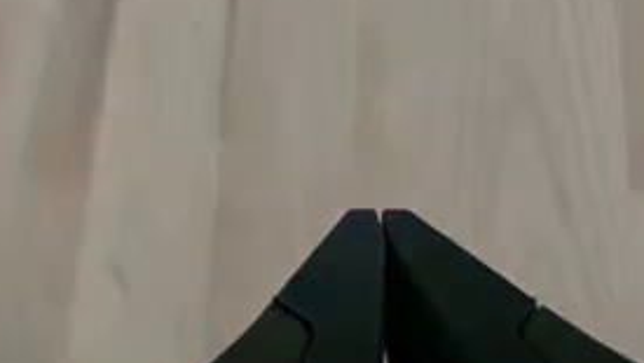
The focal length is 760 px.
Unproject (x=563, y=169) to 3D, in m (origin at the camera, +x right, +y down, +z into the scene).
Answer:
(0.082, -0.004, 0.261)

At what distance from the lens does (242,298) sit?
0.847 ft

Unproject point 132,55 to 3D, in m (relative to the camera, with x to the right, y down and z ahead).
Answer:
(-0.073, -0.048, 0.286)

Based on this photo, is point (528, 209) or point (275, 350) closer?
point (275, 350)

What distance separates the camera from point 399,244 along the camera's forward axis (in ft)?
0.301

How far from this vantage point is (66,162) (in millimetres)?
276

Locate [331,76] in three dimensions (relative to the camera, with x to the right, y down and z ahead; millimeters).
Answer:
(3, -39, 277)

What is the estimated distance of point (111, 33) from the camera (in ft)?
0.949

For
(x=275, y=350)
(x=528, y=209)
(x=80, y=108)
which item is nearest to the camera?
(x=275, y=350)

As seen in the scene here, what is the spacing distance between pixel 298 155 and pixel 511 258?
0.080 m

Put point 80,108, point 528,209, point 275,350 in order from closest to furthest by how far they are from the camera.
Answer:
point 275,350
point 528,209
point 80,108

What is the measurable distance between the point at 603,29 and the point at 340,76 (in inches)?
3.79

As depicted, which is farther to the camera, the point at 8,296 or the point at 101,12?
the point at 101,12

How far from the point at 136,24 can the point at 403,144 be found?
0.113 meters

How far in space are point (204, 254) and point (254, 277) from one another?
0.019 metres

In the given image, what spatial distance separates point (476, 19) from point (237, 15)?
0.090 meters

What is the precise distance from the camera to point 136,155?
275 millimetres

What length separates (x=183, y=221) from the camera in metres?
0.267

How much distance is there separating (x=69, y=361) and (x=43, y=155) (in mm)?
75

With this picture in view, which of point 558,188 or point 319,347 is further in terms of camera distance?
point 558,188

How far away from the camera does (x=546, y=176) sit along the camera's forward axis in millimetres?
261

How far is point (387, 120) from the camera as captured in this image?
0.888 ft

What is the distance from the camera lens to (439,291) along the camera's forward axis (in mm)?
78
